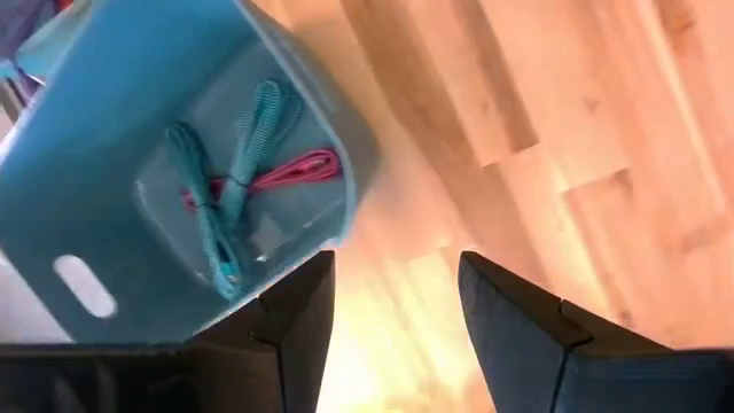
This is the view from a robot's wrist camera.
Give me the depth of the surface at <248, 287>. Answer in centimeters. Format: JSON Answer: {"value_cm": 30.0}
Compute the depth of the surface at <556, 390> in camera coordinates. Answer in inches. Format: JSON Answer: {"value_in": 2.5}
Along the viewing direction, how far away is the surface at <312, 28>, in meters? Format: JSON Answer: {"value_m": 0.290}
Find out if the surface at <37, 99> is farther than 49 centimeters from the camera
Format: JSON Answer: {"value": false}
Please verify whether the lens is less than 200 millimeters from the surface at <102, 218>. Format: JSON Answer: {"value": false}
